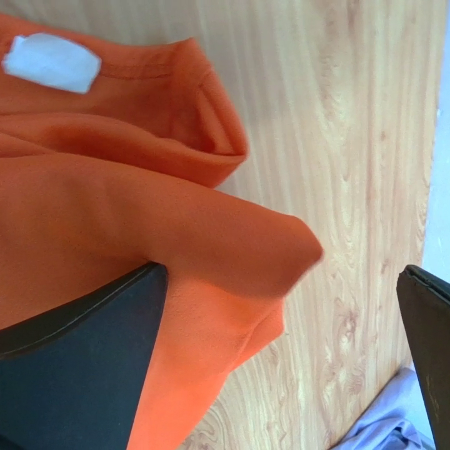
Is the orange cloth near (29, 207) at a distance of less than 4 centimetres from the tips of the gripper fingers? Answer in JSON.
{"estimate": false}
